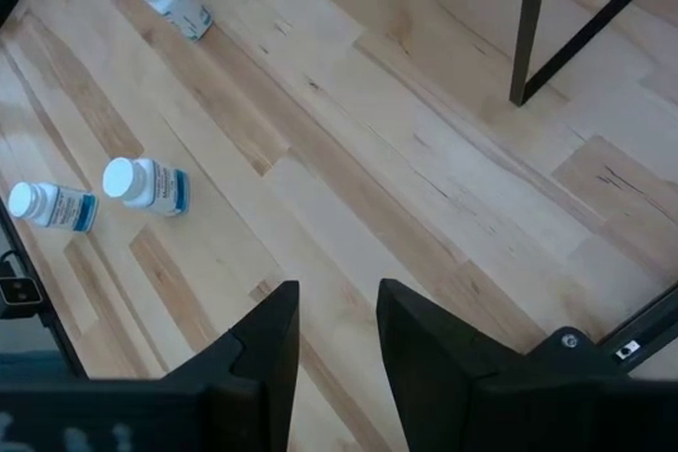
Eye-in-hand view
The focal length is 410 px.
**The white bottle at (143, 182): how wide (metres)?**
0.048 metres.

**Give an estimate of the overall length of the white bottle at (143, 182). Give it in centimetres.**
8.8 centimetres.

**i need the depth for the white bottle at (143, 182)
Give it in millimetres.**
391 millimetres.

